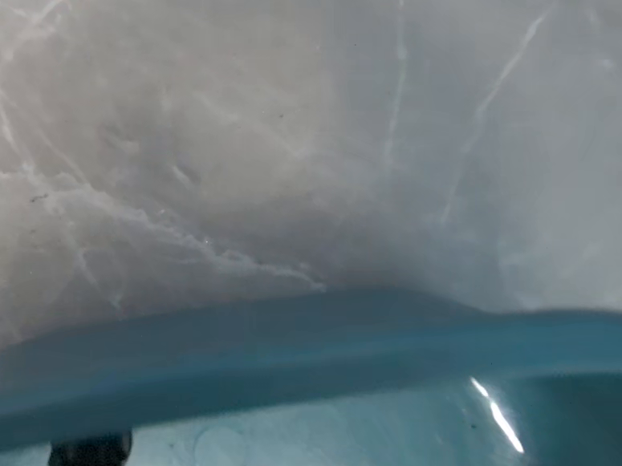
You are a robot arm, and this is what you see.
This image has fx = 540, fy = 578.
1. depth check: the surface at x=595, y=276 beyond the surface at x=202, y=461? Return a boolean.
True
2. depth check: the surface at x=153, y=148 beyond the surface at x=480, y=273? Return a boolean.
False
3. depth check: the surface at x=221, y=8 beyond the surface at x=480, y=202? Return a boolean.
False
